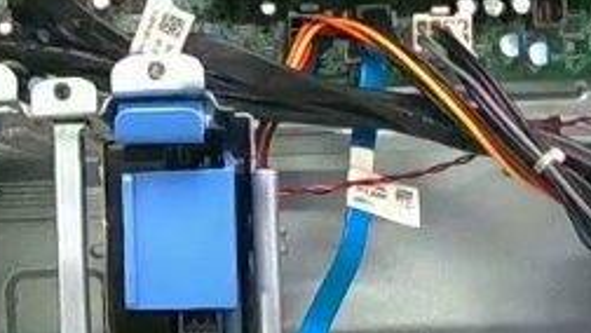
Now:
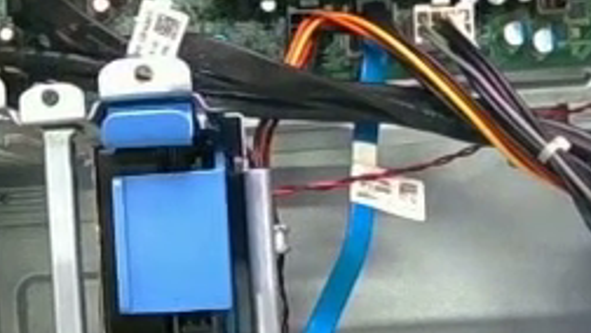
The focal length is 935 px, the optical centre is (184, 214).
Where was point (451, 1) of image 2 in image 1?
[450, 10]
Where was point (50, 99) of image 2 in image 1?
[62, 93]
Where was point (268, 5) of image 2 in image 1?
[268, 8]
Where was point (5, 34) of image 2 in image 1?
[4, 27]
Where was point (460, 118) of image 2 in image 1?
[458, 127]
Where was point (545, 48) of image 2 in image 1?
[540, 60]
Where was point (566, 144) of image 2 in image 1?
[561, 155]
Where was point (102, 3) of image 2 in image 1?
[102, 0]
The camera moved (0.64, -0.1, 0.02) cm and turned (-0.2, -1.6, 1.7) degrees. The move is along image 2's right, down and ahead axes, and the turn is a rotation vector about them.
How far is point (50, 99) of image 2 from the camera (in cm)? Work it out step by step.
In image 1: (62, 93)
Lens distortion: small
Corrected for the turn = (62, 93) rotated by (0.2, 1.6, -1.7) degrees = (85, 93)
Disparity in x = 85 − 50 = 35 px
Pixels from centre = 85 − 184 = -99 px
Depth = (focal length × move right − pixels from centre × move ahead) ÷ disparity = (935 × 0.64 − (-99) × 0.02) ÷ 35 = (598.4 − (-1.98)) ÷ 35 = 600.38 ÷ 35 = 17.2 cm
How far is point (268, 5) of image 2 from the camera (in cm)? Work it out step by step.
In image 1: (268, 8)
Lens distortion: small
Corrected for the turn = (268, 8) rotated by (0.2, 1.6, -1.7) degrees = (288, 1)
Disparity in x = 288 − 268 = 20 px
Pixels from centre = 288 − 184 = 104 px
Depth = (focal length × move right − pixels from centre × move ahead) ÷ disparity = (935 × 0.64 − 104 × 0.02) ÷ 20 = (598.4 − 2.08) ÷ 20 = 596.32 ÷ 20 = 29.8 cm
